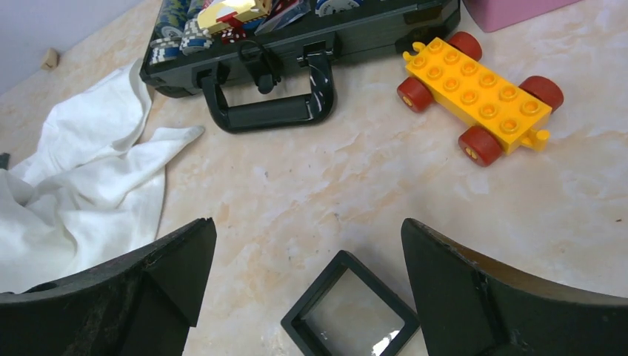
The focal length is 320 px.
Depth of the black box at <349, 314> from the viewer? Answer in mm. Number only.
227
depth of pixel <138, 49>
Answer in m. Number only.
0.49
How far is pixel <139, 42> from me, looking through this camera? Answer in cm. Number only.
50
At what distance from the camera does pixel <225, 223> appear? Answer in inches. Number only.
12
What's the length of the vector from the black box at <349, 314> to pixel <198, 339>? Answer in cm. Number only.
14
